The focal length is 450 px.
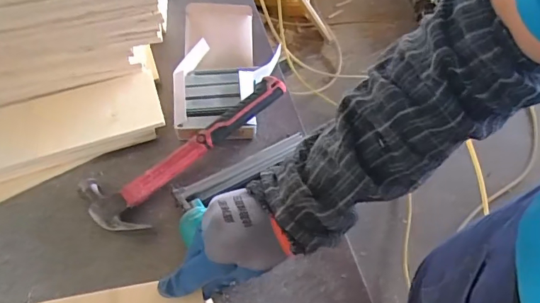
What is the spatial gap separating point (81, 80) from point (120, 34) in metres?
0.12

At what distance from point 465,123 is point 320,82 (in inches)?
55.56

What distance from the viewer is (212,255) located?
0.41m

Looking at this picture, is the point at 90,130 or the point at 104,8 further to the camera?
the point at 90,130

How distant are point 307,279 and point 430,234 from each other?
111.9 cm

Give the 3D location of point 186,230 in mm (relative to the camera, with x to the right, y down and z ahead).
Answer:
(-107, 100, 575)

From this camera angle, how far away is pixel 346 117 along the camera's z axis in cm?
41.5

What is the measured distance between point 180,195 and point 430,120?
360mm

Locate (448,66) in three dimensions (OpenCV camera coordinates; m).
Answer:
(0.145, -0.069, 0.368)

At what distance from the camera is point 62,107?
2.306ft

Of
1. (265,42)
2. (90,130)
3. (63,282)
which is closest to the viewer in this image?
(63,282)

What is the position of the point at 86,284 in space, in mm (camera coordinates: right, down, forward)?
(-238, 173, 588)

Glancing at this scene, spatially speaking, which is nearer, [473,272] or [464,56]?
[464,56]

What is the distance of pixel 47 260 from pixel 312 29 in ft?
5.17

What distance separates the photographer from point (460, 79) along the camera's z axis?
0.36m

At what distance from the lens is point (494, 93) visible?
36.8 centimetres

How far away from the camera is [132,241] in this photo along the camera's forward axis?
2.025 feet

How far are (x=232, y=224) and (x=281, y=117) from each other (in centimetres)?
35.0

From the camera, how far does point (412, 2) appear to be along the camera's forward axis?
1998mm

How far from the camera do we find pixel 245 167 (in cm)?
65.3

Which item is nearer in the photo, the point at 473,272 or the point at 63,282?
the point at 473,272

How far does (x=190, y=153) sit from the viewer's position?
643mm

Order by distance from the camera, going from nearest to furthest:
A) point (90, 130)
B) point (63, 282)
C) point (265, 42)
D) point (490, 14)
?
point (490, 14), point (63, 282), point (90, 130), point (265, 42)
